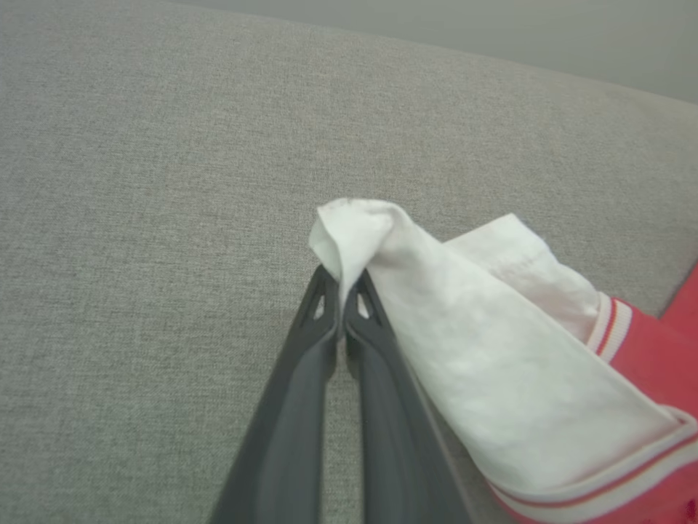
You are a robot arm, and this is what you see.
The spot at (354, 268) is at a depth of 87 millimetres.
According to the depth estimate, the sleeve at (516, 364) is 111 millimetres from the camera.
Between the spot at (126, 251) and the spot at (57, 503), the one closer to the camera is the spot at (57, 503).
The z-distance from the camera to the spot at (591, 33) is 536 millimetres.
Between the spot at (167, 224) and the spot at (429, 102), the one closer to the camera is the spot at (167, 224).
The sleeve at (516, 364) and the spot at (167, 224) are 161 millimetres apart.
